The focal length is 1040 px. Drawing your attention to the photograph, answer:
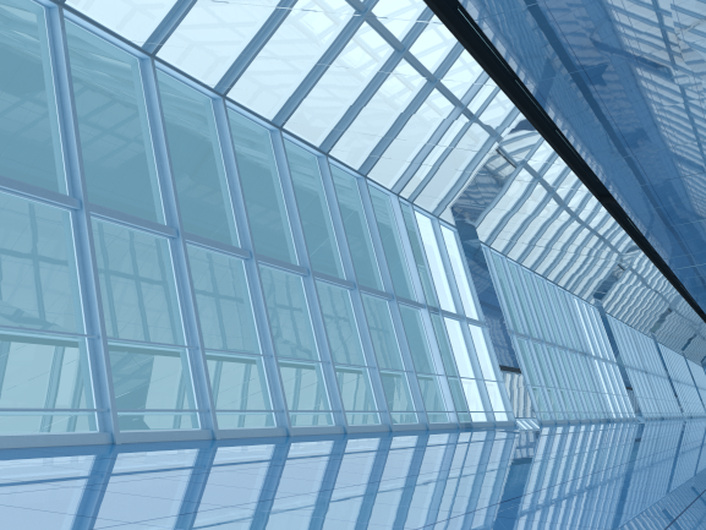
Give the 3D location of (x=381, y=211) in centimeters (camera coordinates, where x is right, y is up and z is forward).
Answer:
(107, 211, 4059)

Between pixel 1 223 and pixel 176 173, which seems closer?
pixel 176 173

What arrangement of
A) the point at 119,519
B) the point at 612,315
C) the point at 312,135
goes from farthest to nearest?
the point at 612,315 → the point at 312,135 → the point at 119,519

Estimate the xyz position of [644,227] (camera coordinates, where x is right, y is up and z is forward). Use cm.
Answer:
(510, 75, 1918)

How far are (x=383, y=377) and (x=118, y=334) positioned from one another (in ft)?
33.5

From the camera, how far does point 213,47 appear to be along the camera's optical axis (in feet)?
37.7

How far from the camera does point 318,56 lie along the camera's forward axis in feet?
35.6

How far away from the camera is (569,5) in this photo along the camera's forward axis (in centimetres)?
852

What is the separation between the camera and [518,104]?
446 inches

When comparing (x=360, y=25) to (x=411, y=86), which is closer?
(x=360, y=25)

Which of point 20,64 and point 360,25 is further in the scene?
point 20,64

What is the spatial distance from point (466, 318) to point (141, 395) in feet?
62.6

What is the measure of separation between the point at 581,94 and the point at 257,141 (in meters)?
29.8

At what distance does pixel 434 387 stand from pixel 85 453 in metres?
29.7

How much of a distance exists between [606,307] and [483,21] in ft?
127

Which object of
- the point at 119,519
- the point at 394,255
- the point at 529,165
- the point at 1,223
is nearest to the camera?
the point at 119,519

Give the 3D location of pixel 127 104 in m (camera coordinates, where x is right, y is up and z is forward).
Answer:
(-9.44, 6.60, 42.79)

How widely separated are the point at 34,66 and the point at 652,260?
103ft

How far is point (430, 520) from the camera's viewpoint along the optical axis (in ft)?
19.3

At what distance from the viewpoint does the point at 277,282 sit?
36.3 m

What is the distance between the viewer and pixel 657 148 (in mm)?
13729

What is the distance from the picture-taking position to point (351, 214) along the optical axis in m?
39.1

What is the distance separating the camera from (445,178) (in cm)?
1795
